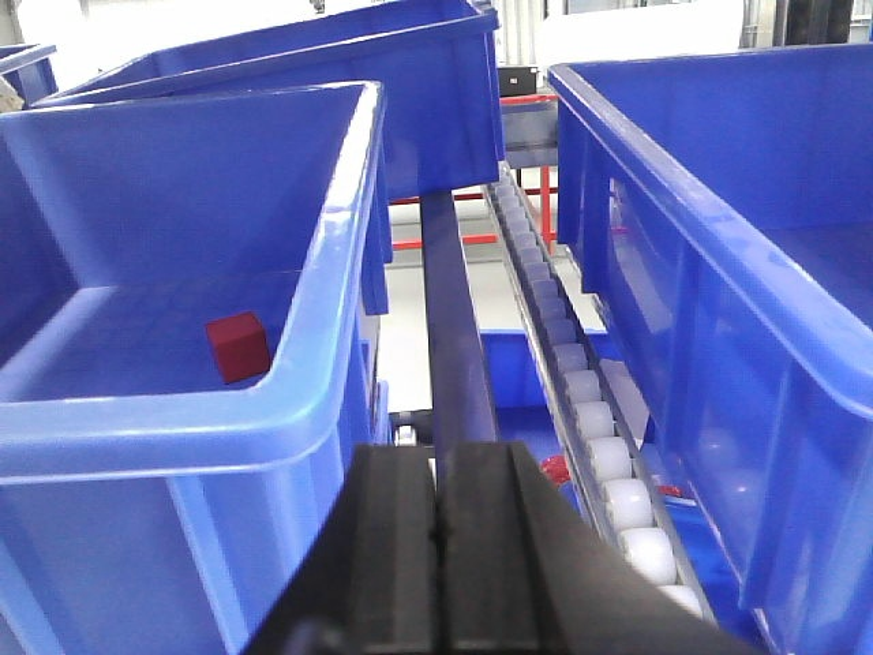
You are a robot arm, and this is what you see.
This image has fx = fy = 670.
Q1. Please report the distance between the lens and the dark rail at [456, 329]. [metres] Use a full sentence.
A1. In camera coordinates, the dark rail at [456, 329] has a depth of 0.496 m.

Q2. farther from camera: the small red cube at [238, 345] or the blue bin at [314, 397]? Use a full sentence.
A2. Comparing the blue bin at [314, 397] and the small red cube at [238, 345], the more distant object is the small red cube.

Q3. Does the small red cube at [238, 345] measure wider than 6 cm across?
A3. Nope.

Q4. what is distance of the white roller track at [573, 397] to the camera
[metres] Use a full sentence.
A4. In this image, the depth of the white roller track at [573, 397] is roughly 0.462 m.

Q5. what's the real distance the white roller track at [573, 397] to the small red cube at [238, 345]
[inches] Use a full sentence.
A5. The distance of the white roller track at [573, 397] from the small red cube at [238, 345] is about 9.4 in.

